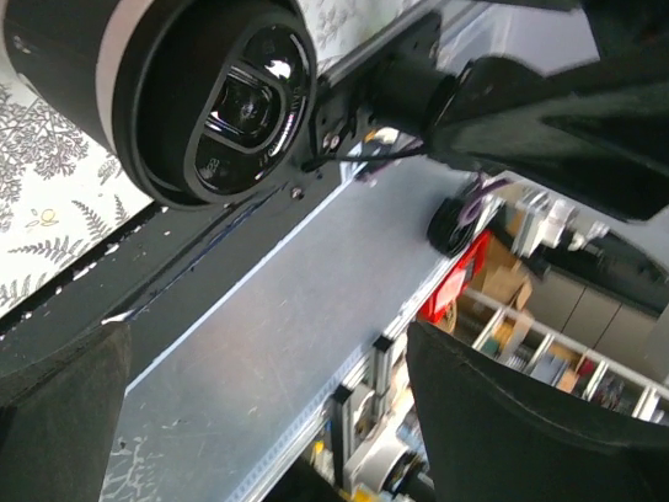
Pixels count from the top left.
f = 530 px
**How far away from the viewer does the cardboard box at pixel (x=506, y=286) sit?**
I'd estimate 409.5 cm.

